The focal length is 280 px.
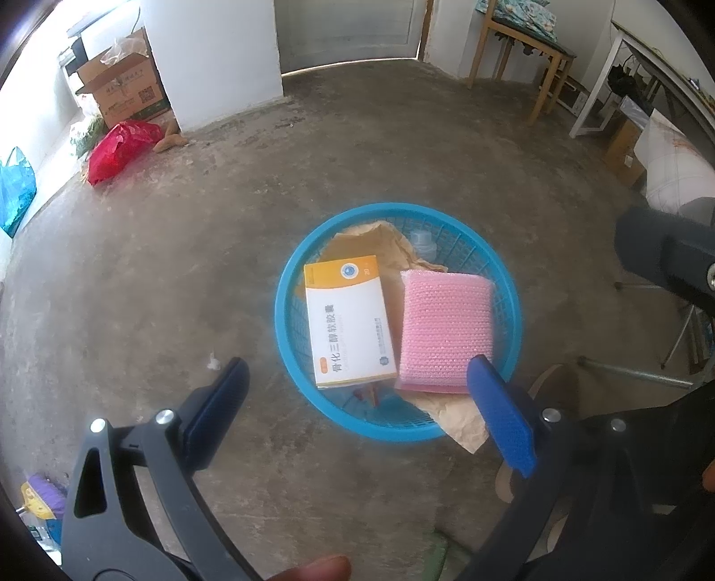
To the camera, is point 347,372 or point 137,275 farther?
point 137,275

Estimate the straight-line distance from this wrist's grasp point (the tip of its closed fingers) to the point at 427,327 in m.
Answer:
0.117

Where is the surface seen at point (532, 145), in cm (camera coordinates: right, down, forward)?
(67.0, -54.0, 80.4)

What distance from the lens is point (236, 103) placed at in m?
0.735

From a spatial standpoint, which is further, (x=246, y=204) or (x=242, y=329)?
(x=246, y=204)

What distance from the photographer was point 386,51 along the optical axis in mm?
1009

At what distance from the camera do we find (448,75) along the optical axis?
1029 mm

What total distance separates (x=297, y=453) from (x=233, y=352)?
0.675 feet

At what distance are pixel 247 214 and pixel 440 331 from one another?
0.515 meters

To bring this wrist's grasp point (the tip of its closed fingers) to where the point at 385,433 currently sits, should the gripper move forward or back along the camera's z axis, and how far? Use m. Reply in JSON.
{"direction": "forward", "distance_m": 0.081}

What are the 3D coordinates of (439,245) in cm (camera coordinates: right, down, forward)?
(10.1, -5.1, 33.5)

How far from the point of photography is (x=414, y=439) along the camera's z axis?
0.208 meters

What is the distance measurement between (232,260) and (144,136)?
697 mm

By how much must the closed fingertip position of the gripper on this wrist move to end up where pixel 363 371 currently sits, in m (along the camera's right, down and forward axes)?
(0.004, 0.039, 0.097)

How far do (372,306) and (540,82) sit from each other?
203.9 cm

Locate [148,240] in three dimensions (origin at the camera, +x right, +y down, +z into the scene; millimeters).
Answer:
(-529, -114, 535)

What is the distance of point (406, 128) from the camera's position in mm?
754

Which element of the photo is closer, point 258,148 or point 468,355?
point 468,355

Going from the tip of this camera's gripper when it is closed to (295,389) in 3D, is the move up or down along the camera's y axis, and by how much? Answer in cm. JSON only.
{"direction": "down", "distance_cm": 13.7}

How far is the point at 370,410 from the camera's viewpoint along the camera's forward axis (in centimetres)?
25.8

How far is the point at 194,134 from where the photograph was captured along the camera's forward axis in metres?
0.725

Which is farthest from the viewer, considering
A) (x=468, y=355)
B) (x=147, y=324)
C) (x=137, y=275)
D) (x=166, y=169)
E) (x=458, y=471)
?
(x=166, y=169)

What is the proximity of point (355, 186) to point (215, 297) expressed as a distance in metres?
0.400

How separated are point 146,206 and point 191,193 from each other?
15.6 cm

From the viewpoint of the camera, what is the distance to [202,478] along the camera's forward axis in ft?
1.099

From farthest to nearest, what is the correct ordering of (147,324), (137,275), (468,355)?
(137,275) → (147,324) → (468,355)

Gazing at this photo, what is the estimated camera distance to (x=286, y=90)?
33.55 inches
